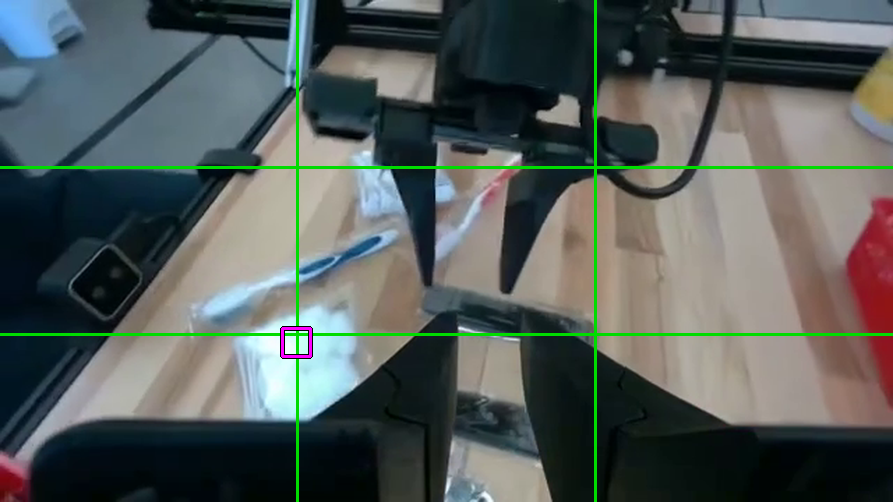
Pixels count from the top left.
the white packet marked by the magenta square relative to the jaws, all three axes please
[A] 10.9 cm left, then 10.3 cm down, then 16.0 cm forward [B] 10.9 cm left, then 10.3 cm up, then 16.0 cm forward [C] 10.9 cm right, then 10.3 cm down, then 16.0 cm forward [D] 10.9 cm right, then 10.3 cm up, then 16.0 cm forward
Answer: [A]
